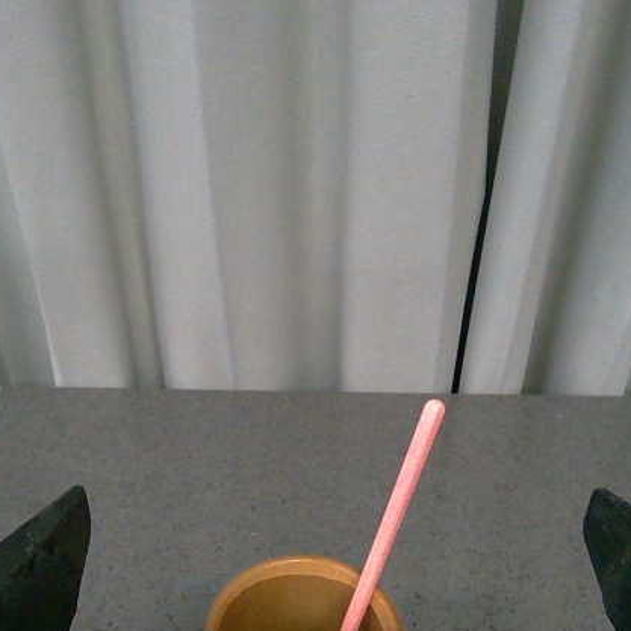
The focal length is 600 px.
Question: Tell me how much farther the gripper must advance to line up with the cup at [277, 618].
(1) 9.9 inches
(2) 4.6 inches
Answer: 2

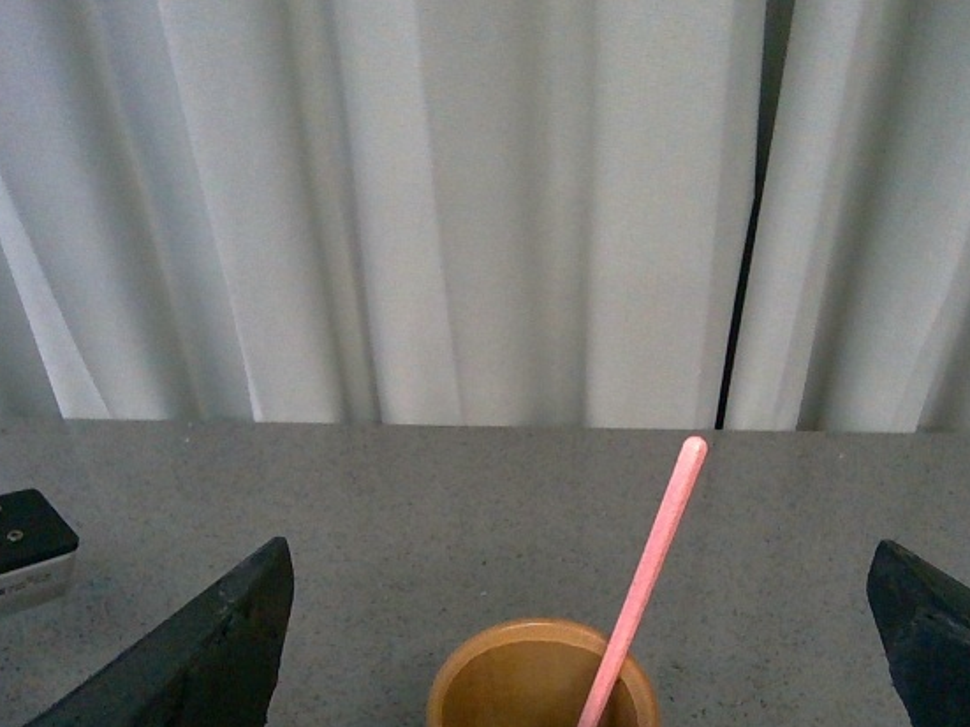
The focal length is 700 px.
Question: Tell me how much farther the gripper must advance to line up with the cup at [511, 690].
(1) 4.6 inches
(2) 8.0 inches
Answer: 1

